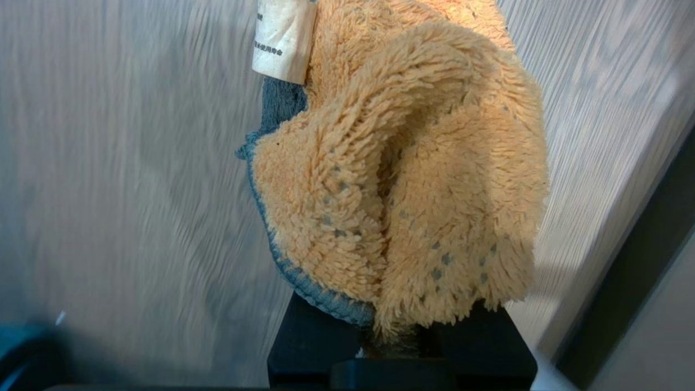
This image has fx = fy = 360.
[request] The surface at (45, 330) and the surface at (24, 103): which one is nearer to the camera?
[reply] The surface at (24, 103) is nearer the lens.
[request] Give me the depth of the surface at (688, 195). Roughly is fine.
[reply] Approximately 30 cm.
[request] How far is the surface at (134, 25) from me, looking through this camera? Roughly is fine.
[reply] Its depth is about 31 cm.
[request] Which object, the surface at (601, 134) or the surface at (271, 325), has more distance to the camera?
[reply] The surface at (271, 325) is the more distant one.
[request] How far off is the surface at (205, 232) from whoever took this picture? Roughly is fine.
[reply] It's about 38 cm away.
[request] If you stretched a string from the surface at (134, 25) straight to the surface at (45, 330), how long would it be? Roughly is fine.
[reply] Close to 38 cm.
